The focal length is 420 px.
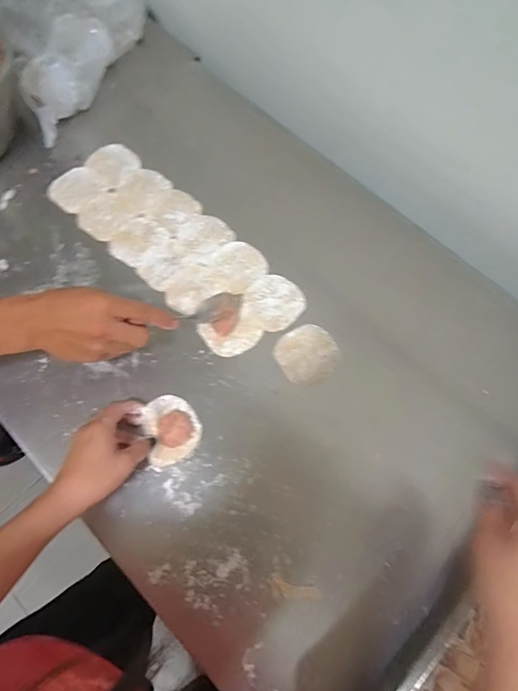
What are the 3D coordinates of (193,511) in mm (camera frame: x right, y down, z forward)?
(-75, 190, 484)

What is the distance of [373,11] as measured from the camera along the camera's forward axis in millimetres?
1015

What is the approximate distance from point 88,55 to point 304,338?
556 mm

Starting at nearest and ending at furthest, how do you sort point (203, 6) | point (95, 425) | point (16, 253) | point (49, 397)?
point (95, 425) → point (49, 397) → point (16, 253) → point (203, 6)

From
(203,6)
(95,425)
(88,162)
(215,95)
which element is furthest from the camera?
(203,6)

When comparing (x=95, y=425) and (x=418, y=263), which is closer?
(x=95, y=425)

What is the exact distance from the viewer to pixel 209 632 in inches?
17.37

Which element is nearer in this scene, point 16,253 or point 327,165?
point 16,253

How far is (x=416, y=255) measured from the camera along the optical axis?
805 mm

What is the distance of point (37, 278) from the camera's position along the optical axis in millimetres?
589

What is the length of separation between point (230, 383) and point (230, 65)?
1.03 meters

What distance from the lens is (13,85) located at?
62.4 cm

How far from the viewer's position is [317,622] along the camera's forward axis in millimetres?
445

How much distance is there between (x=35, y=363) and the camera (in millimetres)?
540

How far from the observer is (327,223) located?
86.0 centimetres

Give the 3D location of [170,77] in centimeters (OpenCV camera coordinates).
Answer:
(-16.2, -49.1, 77.3)

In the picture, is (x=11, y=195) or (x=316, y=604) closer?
(x=316, y=604)

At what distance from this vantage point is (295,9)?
1.03 metres

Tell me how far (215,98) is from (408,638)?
874 millimetres

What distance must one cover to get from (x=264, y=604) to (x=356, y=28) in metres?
1.24

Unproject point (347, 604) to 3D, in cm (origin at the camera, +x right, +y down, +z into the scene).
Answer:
(9.6, 28.0, 45.5)

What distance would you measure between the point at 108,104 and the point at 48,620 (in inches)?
31.96

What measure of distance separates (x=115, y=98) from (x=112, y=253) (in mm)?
317
